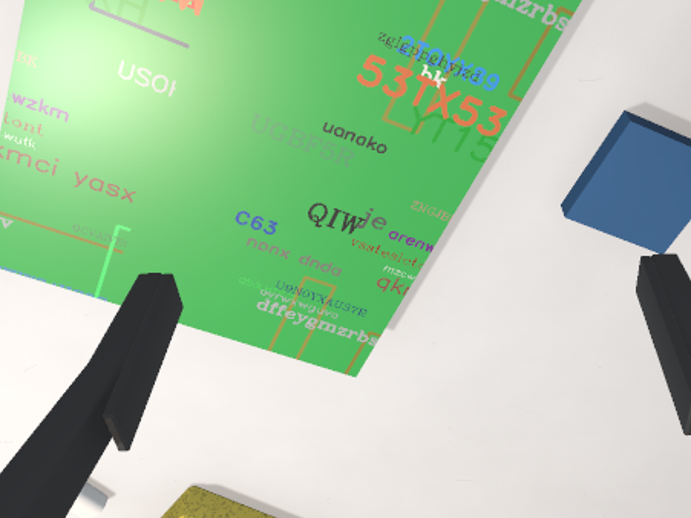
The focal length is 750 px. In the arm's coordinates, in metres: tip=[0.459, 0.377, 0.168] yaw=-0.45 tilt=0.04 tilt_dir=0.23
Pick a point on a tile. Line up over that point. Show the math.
Tile: at (645, 183)
Where the gripper would land: (402, 95)
Offset right in the picture ≈ 0.091 m
Offset up in the picture ≈ -0.052 m
Picture right, in the arm's axes = (cos(yaw), sin(yaw)) = (cos(-0.45), sin(-0.45)) = (0.900, -0.435)
Picture up, in the arm's axes = (-sin(yaw), cos(yaw)) = (0.435, 0.900)
Move = offset right × picture right + offset up × picture up = 0.091 × (0.900, -0.435) + (-0.052) × (0.435, 0.900) = (0.059, -0.086) m
Goal = tip + move = (0.459, 0.377) + (0.059, -0.086) = (0.518, 0.291) m
Distance to move = √(0.059² + (-0.086)²) = 0.104 m
Lined up to begin with (within 0.02 m)? 0.104 ≥ 0.02, so no
